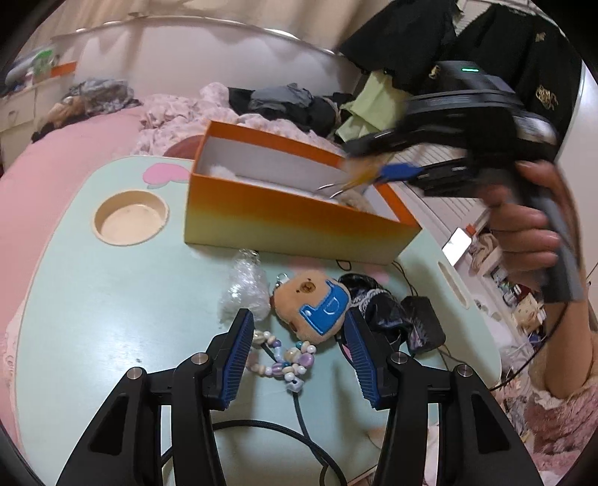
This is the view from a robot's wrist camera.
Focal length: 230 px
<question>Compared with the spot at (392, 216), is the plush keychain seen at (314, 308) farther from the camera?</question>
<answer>No.</answer>
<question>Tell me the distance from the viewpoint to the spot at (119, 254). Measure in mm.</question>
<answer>Somewhere near 140 millimeters.</answer>
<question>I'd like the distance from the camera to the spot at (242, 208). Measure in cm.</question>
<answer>Approximately 16.2 centimeters.</answer>
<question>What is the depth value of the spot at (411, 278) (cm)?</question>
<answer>28.3 centimeters from the camera.</answer>
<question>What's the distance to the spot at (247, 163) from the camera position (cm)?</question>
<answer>It's roughly 25.6 centimeters from the lens.</answer>
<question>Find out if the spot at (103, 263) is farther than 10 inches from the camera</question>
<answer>No.</answer>
